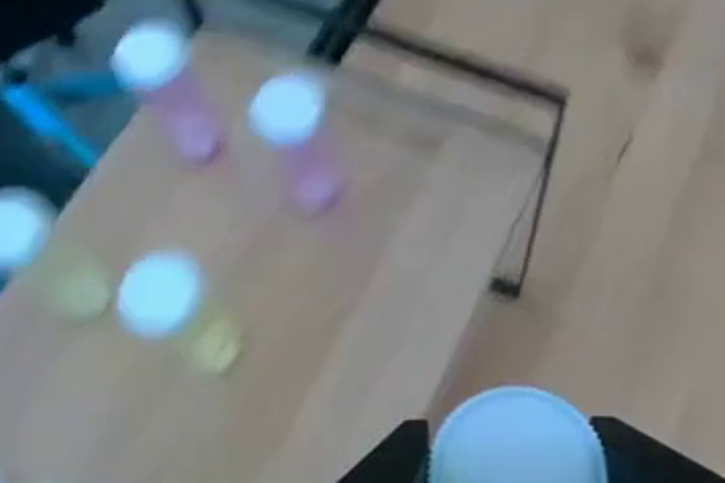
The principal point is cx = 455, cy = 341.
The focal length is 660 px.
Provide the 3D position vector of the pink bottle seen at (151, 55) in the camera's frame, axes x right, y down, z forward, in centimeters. (-12.1, -11.2, 26.4)
